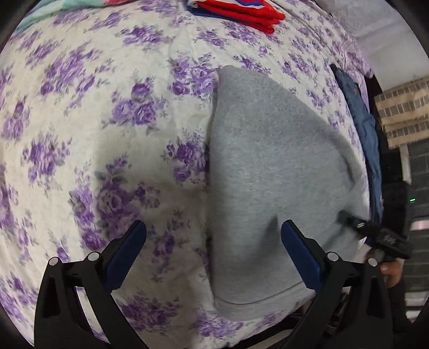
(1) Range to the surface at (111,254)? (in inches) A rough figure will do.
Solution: 3 in.
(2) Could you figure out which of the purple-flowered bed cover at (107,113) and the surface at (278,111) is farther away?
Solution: The surface at (278,111).
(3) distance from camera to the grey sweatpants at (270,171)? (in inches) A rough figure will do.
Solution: 5 in.
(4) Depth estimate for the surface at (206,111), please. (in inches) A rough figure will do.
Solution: 6 in.
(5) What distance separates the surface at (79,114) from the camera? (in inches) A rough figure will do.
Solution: 4 in.
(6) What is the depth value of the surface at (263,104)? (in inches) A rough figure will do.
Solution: 6 in.
